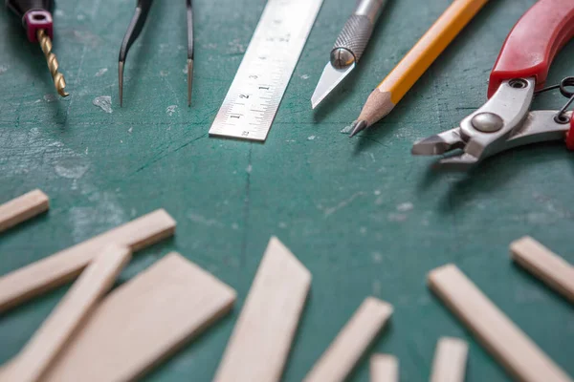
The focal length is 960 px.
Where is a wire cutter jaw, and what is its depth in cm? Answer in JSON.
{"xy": [496, 128], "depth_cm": 26.2}
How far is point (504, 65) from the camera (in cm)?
27.6
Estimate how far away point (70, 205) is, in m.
0.265
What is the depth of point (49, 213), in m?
0.263
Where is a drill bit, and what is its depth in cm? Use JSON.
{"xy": [52, 62], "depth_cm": 29.7}
